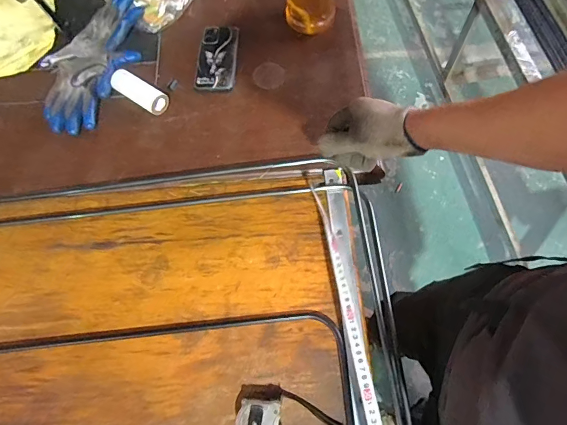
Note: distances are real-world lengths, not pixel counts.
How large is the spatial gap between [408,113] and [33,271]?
2.019ft

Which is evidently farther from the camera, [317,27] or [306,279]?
[317,27]

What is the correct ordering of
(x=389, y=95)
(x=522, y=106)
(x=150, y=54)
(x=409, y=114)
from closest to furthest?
(x=522, y=106), (x=409, y=114), (x=150, y=54), (x=389, y=95)

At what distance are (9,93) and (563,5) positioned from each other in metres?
1.90

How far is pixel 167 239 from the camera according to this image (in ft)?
2.16

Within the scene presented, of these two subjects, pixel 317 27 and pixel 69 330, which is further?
pixel 317 27

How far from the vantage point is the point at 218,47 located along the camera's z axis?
79.3 cm

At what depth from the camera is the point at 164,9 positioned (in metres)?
0.81

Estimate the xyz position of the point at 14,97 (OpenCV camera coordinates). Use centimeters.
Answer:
(-49.2, -21.3, 76.8)

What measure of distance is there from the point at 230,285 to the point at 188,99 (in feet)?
1.21

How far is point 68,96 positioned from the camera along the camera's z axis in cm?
74.6

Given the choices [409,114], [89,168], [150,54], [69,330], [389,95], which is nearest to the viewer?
[409,114]

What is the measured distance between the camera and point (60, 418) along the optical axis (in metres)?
0.58

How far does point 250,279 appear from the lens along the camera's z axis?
0.63 m

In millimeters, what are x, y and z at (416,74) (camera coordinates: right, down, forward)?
(592, -614, 1700)

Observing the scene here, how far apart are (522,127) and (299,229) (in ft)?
1.17

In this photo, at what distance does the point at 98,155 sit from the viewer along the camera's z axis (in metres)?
0.72

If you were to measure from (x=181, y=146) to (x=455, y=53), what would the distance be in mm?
1228

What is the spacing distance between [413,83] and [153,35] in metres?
1.22

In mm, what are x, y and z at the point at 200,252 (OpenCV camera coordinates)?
(-131, 64, 648)

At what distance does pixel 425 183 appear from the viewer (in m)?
1.44

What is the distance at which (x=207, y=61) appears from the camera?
2.573 feet
